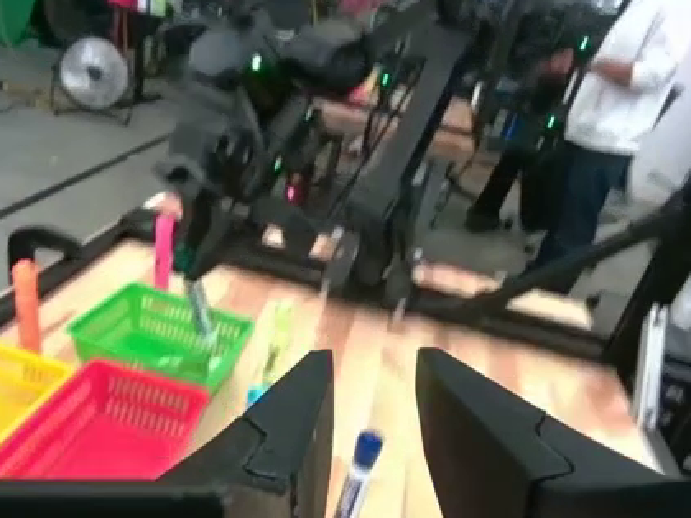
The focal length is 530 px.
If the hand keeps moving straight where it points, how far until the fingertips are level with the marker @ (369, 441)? approx. 20.2 cm
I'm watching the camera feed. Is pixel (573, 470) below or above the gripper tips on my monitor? below
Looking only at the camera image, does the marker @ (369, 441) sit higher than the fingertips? no
